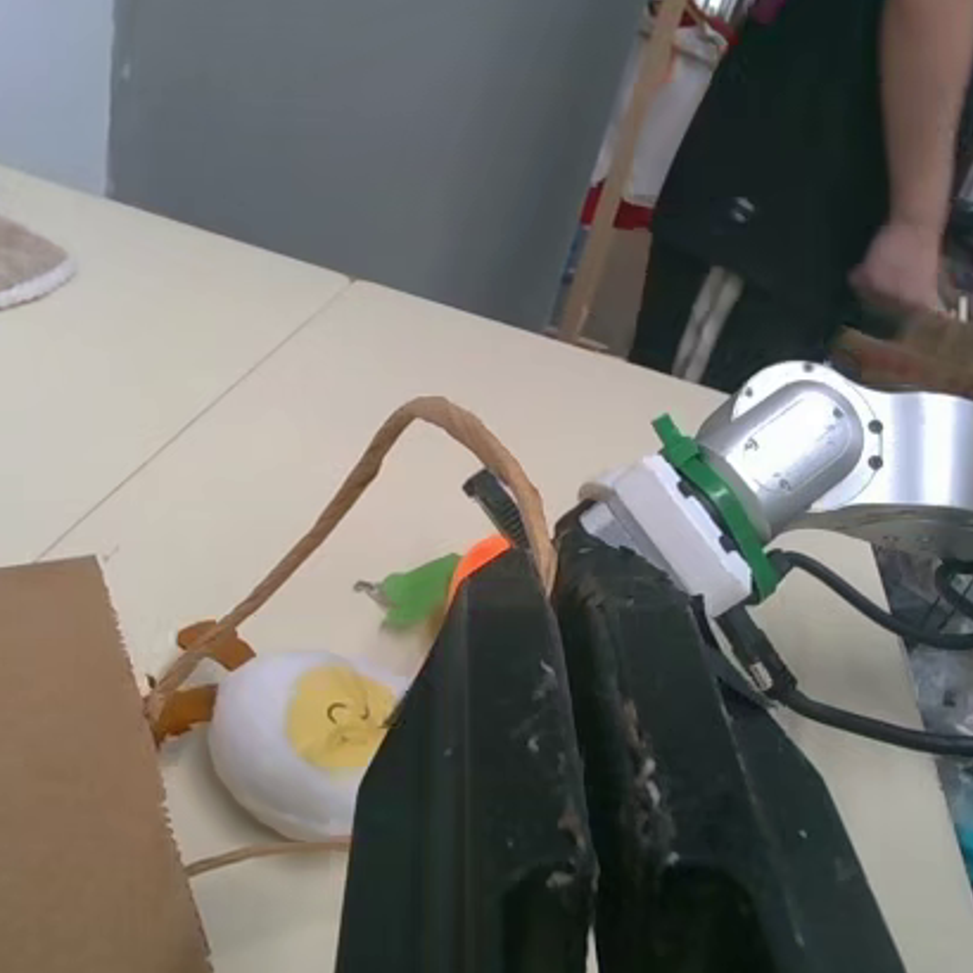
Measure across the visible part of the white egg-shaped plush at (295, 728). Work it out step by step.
Actual span ≈ 5.4 cm
Edge pixels: (259, 821), (325, 653)
Span in pixels = √((325 - 259)² + (821 - 653)²) = 180 px
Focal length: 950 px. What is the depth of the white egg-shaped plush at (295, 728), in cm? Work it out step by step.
Depth = focal length × actual span / span in pixels = 950 × 5.4 / 180 = 28.5 cm
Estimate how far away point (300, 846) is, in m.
0.28
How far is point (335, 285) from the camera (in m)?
0.69
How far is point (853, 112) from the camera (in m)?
0.95
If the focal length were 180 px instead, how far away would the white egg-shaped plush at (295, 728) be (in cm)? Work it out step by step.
Depth = focal length × actual span / span in pixels = 180 × 5.4 / 180 = 5.4 cm
